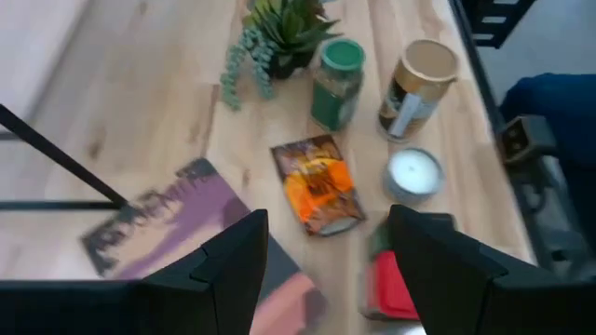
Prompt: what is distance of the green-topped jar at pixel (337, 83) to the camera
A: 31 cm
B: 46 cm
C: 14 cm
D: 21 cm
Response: A

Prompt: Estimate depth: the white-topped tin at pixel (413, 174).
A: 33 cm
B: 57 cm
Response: A

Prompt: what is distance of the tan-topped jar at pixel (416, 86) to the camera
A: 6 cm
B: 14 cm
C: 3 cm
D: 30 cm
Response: D

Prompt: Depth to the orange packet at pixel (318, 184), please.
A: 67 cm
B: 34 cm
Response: B

